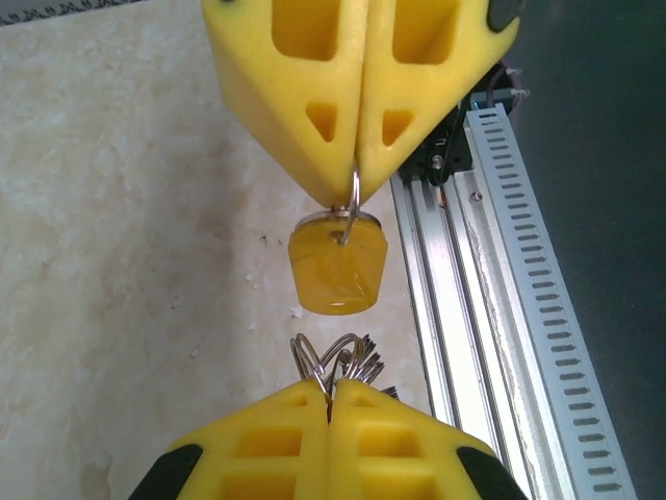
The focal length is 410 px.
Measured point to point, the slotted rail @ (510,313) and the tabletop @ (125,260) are 36.3 cm apart.
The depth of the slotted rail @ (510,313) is 34.3 cm.
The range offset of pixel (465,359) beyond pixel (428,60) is 26.0 cm.
